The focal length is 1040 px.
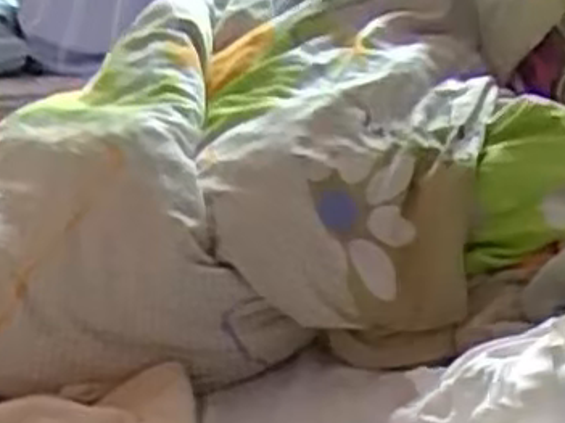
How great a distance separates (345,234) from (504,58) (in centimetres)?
39.7

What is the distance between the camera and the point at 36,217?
2.719 feet

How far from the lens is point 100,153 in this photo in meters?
0.845

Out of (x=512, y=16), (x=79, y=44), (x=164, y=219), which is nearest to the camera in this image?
(x=164, y=219)

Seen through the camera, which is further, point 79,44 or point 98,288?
point 79,44

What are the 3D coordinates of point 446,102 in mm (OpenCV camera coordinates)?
(145, -97, 915)

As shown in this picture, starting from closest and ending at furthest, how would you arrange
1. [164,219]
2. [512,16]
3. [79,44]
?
[164,219]
[512,16]
[79,44]

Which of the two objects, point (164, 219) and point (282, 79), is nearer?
point (164, 219)

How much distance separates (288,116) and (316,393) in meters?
0.224

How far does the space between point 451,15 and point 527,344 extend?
1.594 feet

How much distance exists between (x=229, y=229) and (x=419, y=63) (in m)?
0.287

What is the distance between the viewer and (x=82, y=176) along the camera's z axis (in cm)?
83.3

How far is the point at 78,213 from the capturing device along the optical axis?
0.804 metres

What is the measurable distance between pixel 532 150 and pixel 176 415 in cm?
36.0

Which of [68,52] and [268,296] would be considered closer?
[268,296]

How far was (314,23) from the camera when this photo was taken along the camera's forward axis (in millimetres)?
1025

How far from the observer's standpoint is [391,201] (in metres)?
0.827

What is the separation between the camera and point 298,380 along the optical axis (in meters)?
0.835

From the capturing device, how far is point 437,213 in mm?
827

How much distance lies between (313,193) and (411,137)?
11.4 cm

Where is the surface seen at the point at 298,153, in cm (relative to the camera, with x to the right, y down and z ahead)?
(1.4, -4.5, 82.6)

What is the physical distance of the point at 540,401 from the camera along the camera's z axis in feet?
2.135

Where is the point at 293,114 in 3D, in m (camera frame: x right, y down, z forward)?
(0.010, -0.078, 0.855)
